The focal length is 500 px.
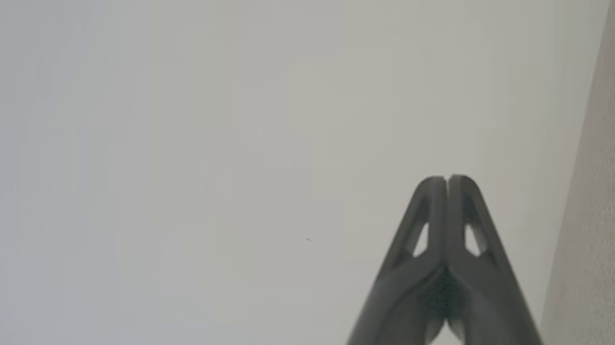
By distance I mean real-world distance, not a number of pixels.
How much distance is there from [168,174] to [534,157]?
475mm

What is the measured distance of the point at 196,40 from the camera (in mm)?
619

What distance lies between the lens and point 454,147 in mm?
638

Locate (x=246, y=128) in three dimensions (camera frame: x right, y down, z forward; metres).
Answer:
(-0.071, -0.056, 0.666)

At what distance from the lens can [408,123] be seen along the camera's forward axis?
0.632 metres

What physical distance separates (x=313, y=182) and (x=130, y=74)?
9.70 inches

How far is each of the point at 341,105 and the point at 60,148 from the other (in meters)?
0.349

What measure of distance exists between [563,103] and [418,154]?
0.198 m

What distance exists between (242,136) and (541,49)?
1.259 ft

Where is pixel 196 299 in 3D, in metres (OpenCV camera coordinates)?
(-0.149, 0.176, 0.785)

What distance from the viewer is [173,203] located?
73.0 cm

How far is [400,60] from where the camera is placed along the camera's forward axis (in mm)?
593

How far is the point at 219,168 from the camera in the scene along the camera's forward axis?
698 mm

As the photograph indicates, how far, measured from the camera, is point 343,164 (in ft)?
2.210

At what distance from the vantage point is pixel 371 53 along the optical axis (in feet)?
1.951

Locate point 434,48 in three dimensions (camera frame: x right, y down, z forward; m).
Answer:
(0.146, -0.148, 0.577)

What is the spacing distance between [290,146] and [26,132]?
312mm

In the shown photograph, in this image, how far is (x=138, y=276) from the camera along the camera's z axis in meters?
0.786
